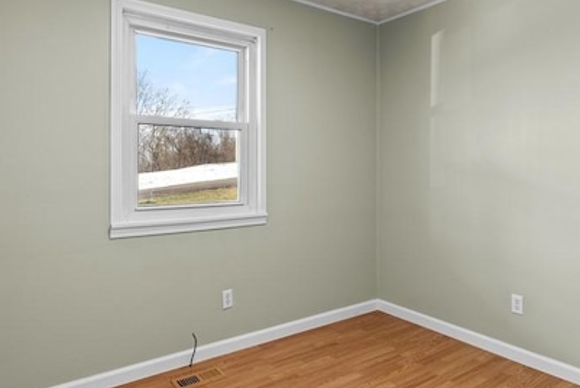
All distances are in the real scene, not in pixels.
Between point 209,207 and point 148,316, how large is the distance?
30.0 inches

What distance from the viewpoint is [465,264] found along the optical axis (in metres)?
3.23

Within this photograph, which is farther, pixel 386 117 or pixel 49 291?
pixel 386 117

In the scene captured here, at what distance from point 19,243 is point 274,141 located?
1.69m

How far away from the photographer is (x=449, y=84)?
3.26 meters

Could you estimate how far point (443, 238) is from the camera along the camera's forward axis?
3368mm

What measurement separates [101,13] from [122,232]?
4.06ft

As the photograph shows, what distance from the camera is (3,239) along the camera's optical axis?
2.24 m

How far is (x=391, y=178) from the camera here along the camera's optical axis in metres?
3.76

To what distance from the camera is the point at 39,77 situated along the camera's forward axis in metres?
2.30

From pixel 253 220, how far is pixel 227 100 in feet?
2.81

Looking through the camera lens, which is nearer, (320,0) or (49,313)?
(49,313)

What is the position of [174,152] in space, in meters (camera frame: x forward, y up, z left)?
(2.85, 0.27, 0.74)

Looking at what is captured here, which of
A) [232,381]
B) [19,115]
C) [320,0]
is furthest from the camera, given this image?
[320,0]

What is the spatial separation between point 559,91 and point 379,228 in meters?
1.76

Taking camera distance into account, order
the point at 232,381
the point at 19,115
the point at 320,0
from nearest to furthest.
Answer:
the point at 19,115, the point at 232,381, the point at 320,0

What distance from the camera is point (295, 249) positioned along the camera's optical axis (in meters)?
3.39

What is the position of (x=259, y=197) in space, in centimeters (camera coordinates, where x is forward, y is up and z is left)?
(317, -2, 22)

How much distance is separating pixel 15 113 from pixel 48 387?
1.43 metres

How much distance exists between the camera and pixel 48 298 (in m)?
2.38

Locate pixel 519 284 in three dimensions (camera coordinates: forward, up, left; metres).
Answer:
(2.90, -0.58, -1.50)

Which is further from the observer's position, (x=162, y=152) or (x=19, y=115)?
(x=162, y=152)

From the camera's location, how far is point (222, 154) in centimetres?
306
